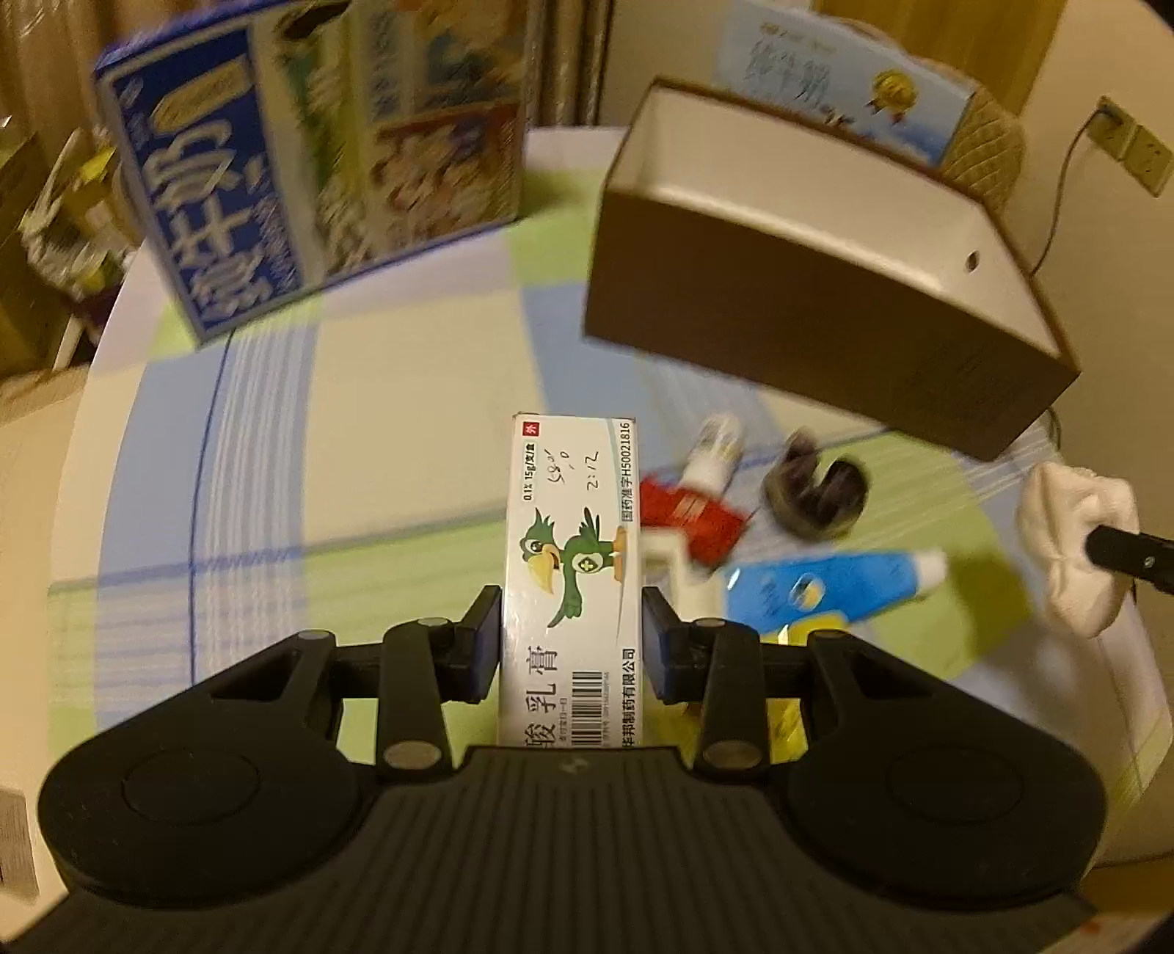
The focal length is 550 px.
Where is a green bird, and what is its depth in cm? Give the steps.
Pixel: (585, 555)
Edge pixels: (531, 572), (625, 539)
Size in the image = √((625 - 531)² + (572 - 539)²) = 100 px
Real size ≈ 2.7 cm
Distance = focal length · real size / size in the image = 550 · 2.7 / 100 = 14.8 cm
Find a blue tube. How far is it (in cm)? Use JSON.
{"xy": [768, 597], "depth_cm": 27.1}
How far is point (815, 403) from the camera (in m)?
0.351
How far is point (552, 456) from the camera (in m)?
0.158
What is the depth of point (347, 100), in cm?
24.8
